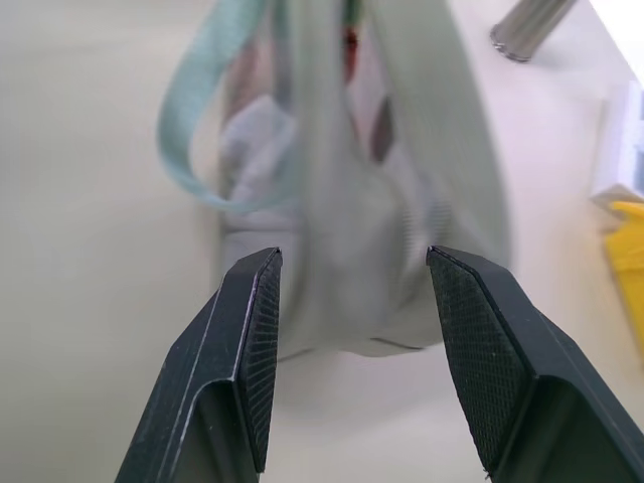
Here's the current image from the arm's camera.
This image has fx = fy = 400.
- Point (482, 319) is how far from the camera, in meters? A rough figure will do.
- I'd estimate 0.07 m.
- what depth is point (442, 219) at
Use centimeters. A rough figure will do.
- Looks like 11 cm.
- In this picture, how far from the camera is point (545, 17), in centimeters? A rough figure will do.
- I'd say 45 cm.
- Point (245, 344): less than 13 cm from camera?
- Yes.
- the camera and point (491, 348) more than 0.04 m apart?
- Yes.
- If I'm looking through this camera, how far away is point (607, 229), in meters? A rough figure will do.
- Close to 0.40 m.
